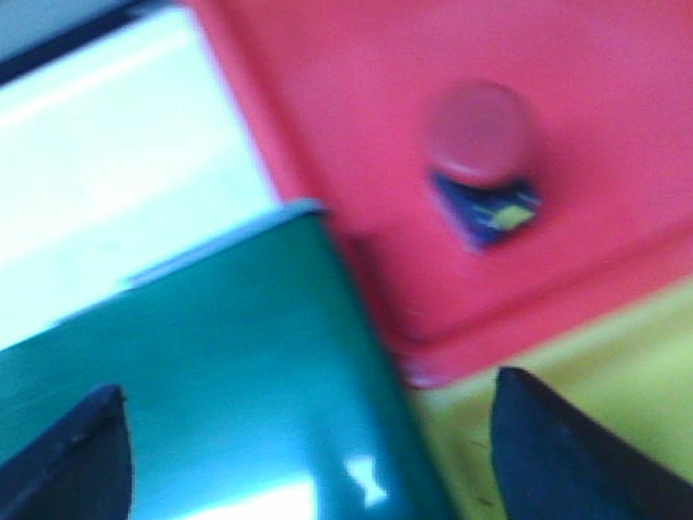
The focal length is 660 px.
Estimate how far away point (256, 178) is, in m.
0.328
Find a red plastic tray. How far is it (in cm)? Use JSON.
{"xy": [341, 37], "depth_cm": 33.9}
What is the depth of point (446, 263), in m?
0.292
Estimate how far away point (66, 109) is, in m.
0.362
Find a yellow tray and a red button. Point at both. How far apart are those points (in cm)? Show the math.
Yellow tray: pixel (651, 369), depth ≈ 26.3 cm
Red button: pixel (485, 135), depth ≈ 22.5 cm
Offset in the image plane ≈ 11.5 cm
Depth offset = 26.3 − 22.5 = 3.8 cm
Straight-line distance = √(offset in the image plane² + depth offset²) = √(11.5² + 3.8²) = 12.1 cm
